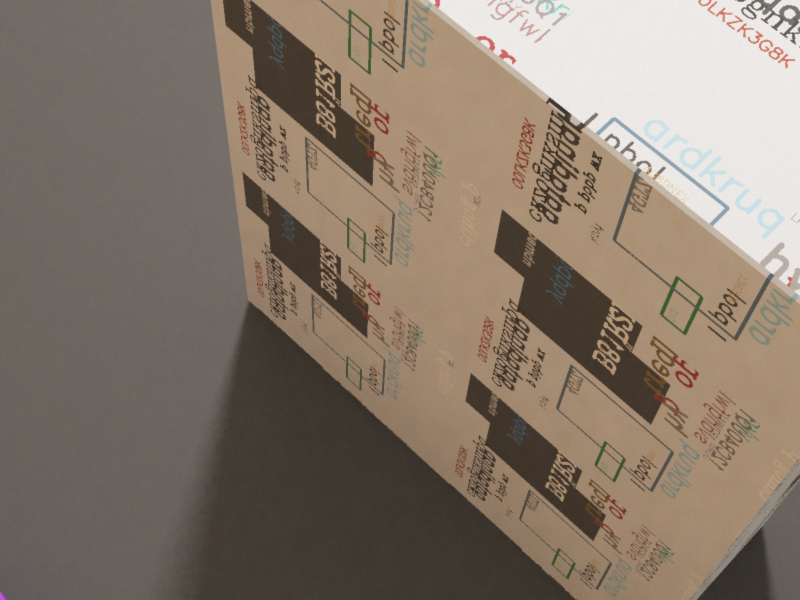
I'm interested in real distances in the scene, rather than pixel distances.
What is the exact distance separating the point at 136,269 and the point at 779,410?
0.26 metres

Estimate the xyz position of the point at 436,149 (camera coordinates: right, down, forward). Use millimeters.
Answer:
(7, -31, 312)

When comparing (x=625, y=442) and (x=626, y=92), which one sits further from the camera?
(x=625, y=442)

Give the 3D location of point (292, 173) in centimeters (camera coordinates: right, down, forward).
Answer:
(-2.7, -3.2, 38.0)

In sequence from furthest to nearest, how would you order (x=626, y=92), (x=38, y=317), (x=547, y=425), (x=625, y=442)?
(x=38, y=317)
(x=547, y=425)
(x=625, y=442)
(x=626, y=92)

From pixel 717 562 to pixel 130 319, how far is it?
0.21m

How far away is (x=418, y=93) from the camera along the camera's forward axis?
0.987 feet

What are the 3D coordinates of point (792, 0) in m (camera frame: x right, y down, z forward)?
(0.072, -0.055, 0.278)

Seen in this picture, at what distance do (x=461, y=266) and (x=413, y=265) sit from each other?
2.3cm

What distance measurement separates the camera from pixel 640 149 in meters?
0.26

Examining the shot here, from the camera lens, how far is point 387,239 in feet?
1.19

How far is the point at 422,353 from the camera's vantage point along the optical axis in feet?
1.31

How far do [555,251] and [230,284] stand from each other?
0.662 ft

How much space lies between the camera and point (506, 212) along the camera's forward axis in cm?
30.8

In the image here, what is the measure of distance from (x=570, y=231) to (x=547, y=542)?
158 mm

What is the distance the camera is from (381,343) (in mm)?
418

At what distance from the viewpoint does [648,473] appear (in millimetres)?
344

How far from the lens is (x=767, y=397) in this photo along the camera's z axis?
0.28m

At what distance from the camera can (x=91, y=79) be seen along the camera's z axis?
0.52 meters

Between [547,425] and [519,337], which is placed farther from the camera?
[547,425]

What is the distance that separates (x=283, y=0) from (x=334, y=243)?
8.9 centimetres

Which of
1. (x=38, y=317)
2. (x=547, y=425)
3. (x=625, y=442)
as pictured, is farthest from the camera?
(x=38, y=317)

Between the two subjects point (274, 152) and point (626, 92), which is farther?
point (274, 152)
